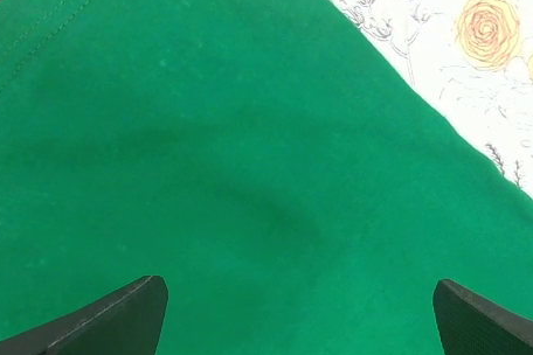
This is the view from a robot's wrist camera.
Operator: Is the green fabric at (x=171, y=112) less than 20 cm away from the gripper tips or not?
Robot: yes
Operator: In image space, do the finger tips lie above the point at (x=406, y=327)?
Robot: yes
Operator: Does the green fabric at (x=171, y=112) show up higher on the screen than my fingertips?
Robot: yes
